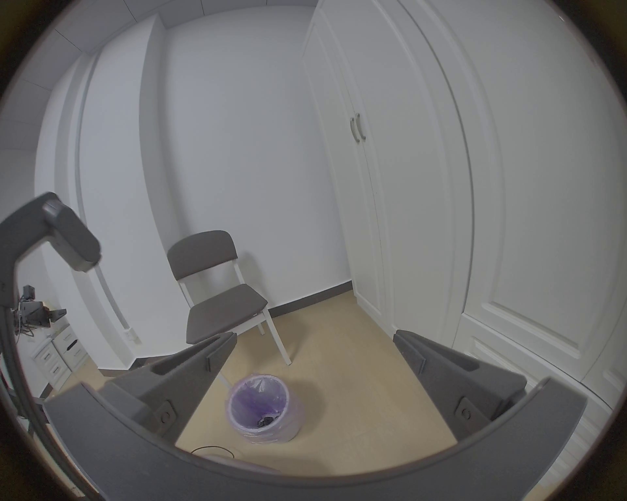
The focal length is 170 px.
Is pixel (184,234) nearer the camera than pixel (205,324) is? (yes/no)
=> no
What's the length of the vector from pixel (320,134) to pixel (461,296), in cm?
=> 124.0 cm
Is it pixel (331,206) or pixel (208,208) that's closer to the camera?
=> pixel (208,208)
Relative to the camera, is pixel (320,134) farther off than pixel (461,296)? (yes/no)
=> yes
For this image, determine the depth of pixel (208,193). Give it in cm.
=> 98.0 cm
